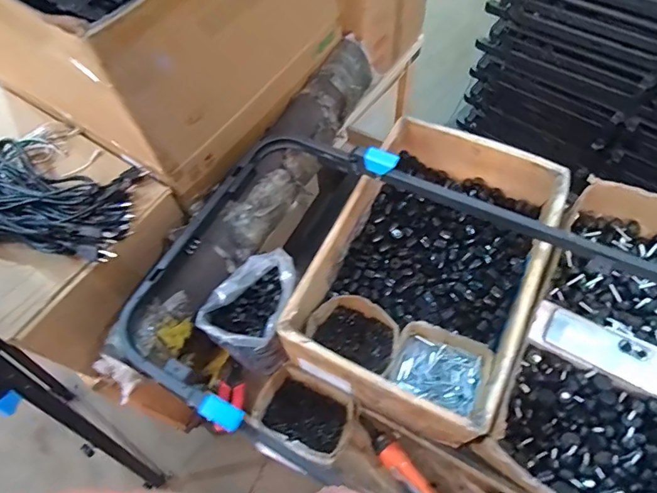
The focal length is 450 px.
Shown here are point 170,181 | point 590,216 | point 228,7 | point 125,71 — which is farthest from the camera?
point 590,216

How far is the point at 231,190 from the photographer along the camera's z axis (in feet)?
2.655

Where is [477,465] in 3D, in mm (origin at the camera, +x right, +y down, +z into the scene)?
(251, 369, 752)

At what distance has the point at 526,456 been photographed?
0.722 m

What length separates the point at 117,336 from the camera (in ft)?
2.346

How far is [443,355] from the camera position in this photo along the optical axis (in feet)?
2.663

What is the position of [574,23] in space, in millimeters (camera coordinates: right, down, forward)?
(717, -649, 1298)

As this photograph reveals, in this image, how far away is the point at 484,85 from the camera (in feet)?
5.486

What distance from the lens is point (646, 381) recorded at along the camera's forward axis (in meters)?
0.725

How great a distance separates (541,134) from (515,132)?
10.1cm

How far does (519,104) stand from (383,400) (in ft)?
4.390

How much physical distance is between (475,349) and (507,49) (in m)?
1.153

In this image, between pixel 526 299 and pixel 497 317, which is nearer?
pixel 526 299

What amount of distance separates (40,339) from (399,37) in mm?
1095

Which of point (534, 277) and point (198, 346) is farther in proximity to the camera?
point (198, 346)

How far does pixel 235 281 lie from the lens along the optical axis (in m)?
0.785

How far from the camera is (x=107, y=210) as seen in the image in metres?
0.769

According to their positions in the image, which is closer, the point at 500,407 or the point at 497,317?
the point at 500,407

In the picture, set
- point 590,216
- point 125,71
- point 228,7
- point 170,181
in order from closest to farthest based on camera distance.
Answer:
point 125,71 < point 228,7 < point 170,181 < point 590,216

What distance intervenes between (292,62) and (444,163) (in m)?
0.385

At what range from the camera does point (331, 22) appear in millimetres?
958

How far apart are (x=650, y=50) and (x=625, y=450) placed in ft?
3.488

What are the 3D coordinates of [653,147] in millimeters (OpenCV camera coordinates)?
(1003, -305, 1373)
